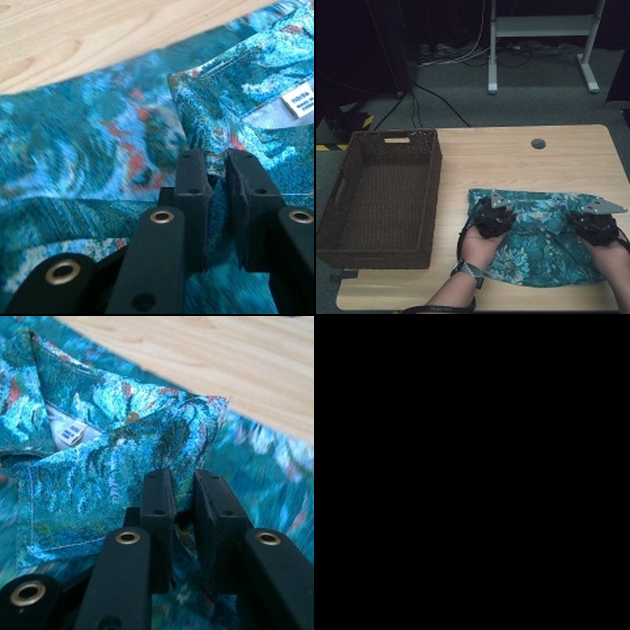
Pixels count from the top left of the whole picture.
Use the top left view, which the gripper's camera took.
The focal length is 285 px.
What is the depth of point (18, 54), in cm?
18.0
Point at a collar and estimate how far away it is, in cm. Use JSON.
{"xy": [275, 111], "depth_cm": 13.3}
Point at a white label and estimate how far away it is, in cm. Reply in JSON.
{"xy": [302, 101], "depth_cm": 13.2}
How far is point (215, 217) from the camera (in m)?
0.095
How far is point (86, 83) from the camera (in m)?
0.176
